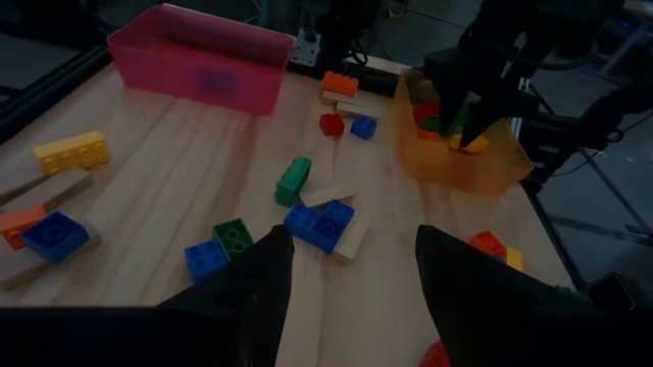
- I need to know which is nearer the camera, pixel <324, 302> or pixel <448, 258>.
- Pixel <448, 258>
- what's the real distance pixel <552, 229> to pixel <21, 75>
A rough figure will do. Say it as you would aloud.
- Two thousand four hundred eight millimetres
- How far is it from pixel <448, 258> over to pixel <331, 76>? A rough figure will do. Say it as you would aloud.
- Five hundred sixty-eight millimetres
- I'm trying to figure out if pixel <21, 75> or pixel <331, 76> is closer to the camera. Which?
- Pixel <331, 76>
- How far away from the viewer does pixel <289, 48> sit? A rough figure will do. Say it as you would aloud.
- Six hundred fourteen millimetres
